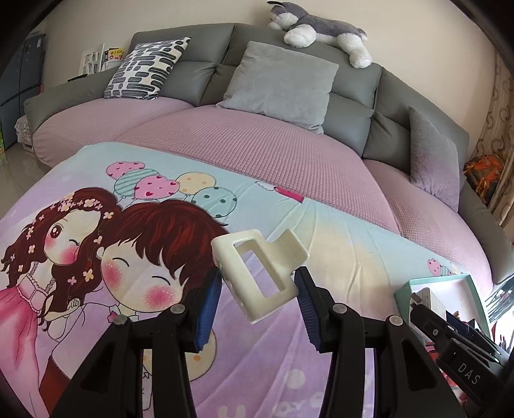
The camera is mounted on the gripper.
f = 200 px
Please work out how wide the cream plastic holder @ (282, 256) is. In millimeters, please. 48 millimeters
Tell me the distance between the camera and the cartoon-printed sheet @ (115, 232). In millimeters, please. 174 millimeters
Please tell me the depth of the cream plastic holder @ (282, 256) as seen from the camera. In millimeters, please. 114 millimeters
